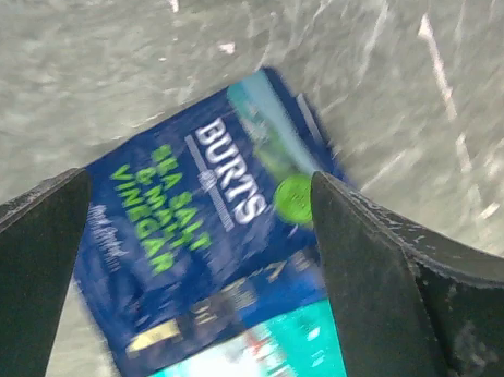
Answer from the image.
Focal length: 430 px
Listing them left to right as the camera sees them, which should I name first, the blue packet at [196, 227] or the teal packet at [288, 350]?
=> the blue packet
If a sideways scanning beam hits the blue packet at [196, 227] after the teal packet at [288, 350], is it travelling toward the right or left?
=> left
